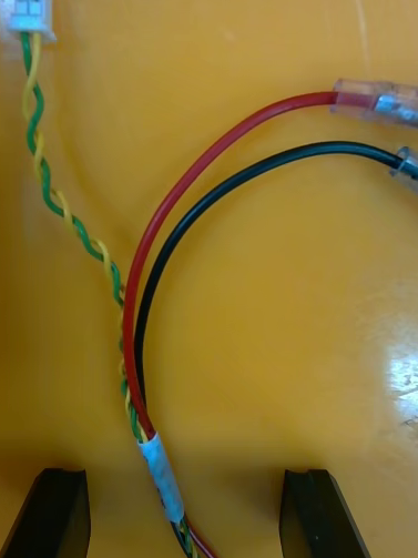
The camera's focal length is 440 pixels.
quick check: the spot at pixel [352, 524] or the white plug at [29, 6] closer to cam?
The white plug at [29, 6]

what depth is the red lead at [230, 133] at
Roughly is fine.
0.07 metres

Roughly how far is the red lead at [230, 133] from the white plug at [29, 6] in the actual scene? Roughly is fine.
0.03 metres

